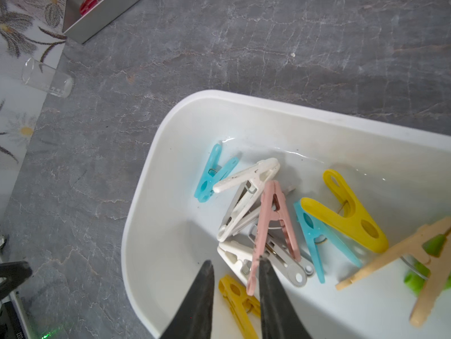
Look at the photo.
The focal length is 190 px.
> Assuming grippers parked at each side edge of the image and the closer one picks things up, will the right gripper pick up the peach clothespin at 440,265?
Yes
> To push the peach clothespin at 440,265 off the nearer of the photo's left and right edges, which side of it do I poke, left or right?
Left
